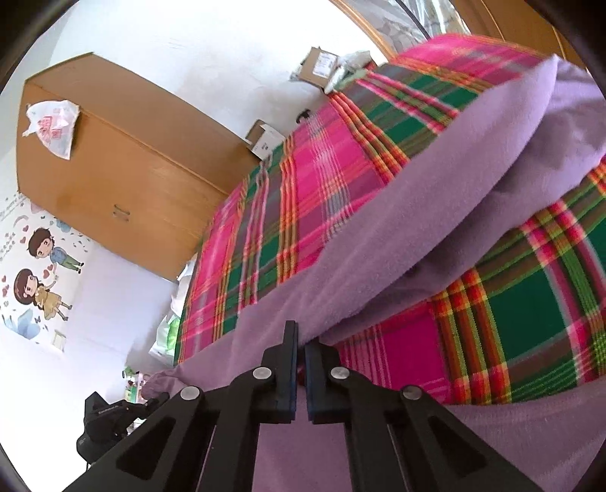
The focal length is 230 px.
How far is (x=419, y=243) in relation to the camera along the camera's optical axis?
10.3 cm

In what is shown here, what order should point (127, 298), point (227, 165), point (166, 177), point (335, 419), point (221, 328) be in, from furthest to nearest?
point (127, 298) > point (227, 165) > point (166, 177) > point (221, 328) > point (335, 419)

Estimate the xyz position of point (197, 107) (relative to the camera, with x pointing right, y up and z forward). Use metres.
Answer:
(-0.589, 0.908, 1.009)

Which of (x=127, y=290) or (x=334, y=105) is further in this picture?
(x=127, y=290)

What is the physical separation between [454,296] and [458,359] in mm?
34

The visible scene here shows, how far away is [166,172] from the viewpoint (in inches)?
29.94

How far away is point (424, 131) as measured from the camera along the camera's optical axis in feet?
0.538

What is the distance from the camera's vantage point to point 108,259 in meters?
1.075

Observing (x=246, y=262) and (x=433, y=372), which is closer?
(x=433, y=372)

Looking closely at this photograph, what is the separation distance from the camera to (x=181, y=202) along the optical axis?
88.5cm

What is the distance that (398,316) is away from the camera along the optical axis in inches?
4.86

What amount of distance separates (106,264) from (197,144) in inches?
35.94

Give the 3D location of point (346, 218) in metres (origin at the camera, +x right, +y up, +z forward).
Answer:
(0.038, 0.039, 0.189)

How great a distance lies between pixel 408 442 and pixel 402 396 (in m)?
0.018

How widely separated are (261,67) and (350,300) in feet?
4.285

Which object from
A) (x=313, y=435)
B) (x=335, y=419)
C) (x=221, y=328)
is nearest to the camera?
(x=335, y=419)

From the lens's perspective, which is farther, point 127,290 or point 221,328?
point 127,290

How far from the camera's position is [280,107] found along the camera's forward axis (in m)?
1.064

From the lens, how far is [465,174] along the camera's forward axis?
0.095 meters

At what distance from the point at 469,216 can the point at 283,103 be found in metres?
1.295

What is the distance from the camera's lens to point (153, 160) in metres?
0.708

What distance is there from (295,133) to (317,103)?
2.929ft

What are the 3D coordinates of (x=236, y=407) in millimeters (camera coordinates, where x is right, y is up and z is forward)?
(-20, -45, 62)
